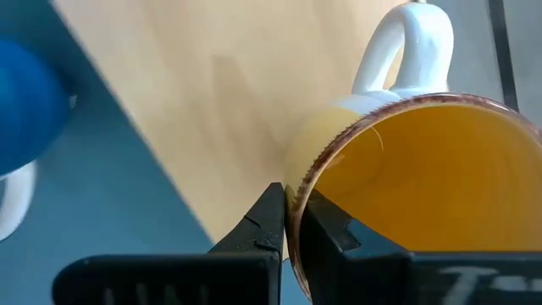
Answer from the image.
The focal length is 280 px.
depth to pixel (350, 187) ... 15 centimeters
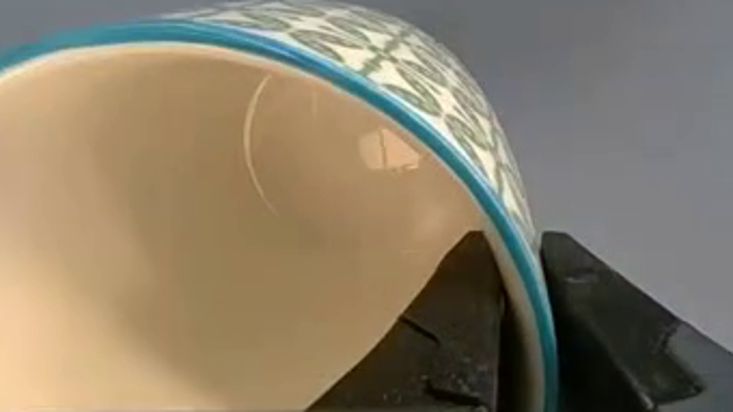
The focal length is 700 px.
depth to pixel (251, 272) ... 16 centimeters
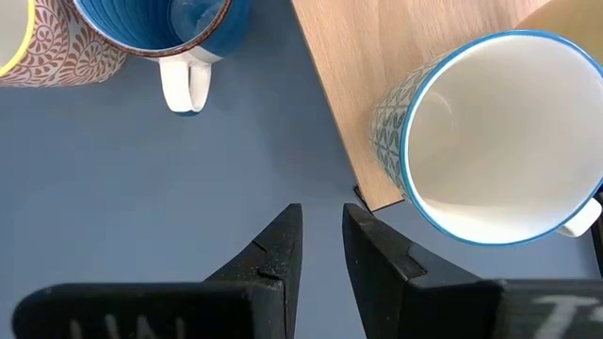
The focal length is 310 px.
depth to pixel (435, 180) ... 20 centimeters
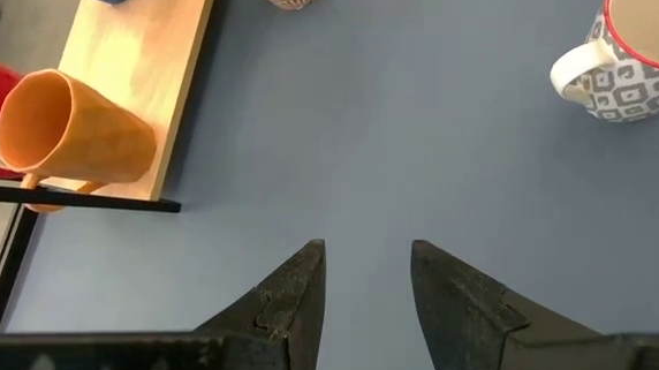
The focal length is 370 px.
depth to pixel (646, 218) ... 27 centimeters
